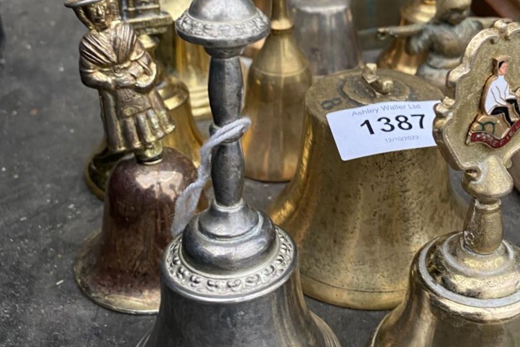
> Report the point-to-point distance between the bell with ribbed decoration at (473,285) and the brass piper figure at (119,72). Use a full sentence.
From the bell with ribbed decoration at (473,285) to the brass piper figure at (119,72) it is 11.4 cm.
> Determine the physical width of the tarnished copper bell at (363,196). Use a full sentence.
The tarnished copper bell at (363,196) is roughly 7.2 cm across.
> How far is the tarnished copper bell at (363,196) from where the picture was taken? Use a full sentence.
The camera is separated from the tarnished copper bell at (363,196) by 37.7 cm.
